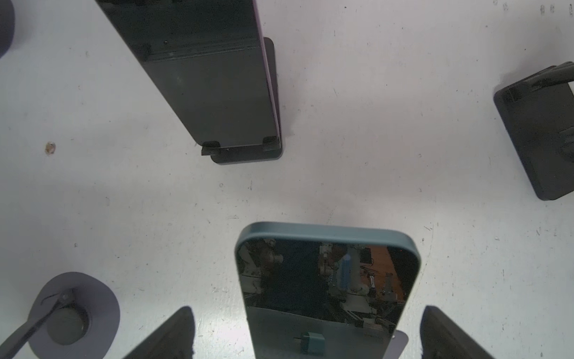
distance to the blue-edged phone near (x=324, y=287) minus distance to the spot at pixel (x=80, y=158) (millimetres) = -160
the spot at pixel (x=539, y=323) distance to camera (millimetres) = 205
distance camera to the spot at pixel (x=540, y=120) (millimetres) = 219
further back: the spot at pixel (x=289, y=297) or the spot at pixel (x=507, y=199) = spot at pixel (x=507, y=199)
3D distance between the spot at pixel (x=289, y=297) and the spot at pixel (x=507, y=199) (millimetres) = 253
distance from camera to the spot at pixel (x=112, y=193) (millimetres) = 246
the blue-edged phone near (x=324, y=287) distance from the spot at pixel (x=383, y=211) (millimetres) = 157
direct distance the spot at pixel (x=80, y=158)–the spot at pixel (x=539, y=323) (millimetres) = 477
